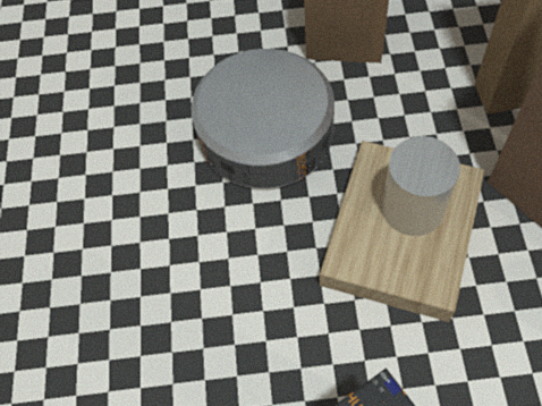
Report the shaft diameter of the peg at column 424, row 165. 3.5 cm
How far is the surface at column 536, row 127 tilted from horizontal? 90°
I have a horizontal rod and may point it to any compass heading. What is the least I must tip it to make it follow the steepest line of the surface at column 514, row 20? 90°
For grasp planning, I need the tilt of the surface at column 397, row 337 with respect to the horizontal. 0°
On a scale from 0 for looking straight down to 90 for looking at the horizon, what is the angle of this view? 28°
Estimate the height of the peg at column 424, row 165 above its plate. 4.5 cm
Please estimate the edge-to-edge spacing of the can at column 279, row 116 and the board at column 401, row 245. 1.9 cm
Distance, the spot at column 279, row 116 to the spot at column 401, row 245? 10.2 cm
